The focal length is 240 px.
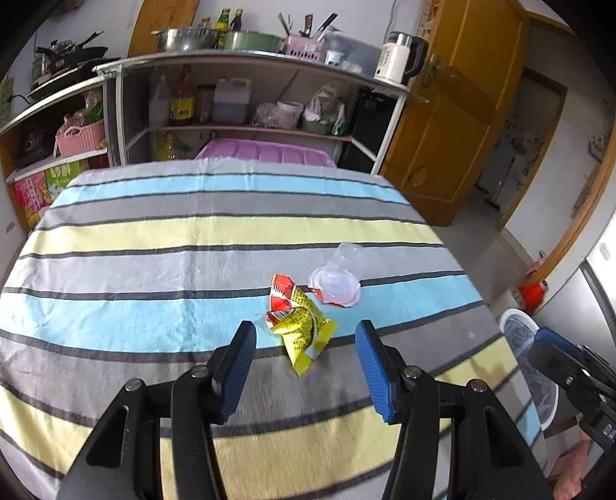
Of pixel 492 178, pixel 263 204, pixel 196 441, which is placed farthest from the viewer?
pixel 492 178

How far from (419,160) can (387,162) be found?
19.9 centimetres

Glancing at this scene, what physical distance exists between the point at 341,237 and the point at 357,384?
160 millimetres

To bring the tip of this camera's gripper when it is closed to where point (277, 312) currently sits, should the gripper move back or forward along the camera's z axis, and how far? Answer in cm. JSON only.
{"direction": "forward", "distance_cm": 2.0}

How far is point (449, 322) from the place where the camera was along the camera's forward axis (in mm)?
205

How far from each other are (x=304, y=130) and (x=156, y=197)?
3.072 ft

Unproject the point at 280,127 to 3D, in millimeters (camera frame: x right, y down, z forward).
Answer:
(-110, -615, 938)

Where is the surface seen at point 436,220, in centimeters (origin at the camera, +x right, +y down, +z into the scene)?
(90.2, -30.2, 142.8)

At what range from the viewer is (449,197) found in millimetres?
1300

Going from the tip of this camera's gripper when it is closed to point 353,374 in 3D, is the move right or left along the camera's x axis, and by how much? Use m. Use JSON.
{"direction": "right", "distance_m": 0.035}

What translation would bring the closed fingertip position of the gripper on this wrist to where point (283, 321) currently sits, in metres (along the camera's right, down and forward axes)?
(-0.013, 0.002, 0.019)

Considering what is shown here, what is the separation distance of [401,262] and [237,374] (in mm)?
222

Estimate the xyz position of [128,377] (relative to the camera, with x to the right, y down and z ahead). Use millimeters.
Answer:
(-116, 75, 111)

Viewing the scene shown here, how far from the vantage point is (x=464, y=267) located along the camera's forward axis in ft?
4.057

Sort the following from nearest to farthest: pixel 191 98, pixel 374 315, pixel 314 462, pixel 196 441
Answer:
pixel 196 441 → pixel 314 462 → pixel 374 315 → pixel 191 98

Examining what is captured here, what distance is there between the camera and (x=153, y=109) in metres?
0.678

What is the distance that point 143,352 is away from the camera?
12.6cm

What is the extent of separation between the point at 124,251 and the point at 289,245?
6.56 inches

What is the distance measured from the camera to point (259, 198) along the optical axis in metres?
0.280

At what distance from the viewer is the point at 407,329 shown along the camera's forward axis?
191mm

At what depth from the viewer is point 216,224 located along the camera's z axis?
0.231 m

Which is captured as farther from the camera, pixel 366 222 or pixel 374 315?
pixel 366 222

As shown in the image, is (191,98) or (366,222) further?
(191,98)

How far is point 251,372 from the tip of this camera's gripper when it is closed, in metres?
0.050

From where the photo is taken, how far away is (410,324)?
0.196 meters

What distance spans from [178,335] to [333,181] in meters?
0.309

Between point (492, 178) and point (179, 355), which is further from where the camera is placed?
point (492, 178)
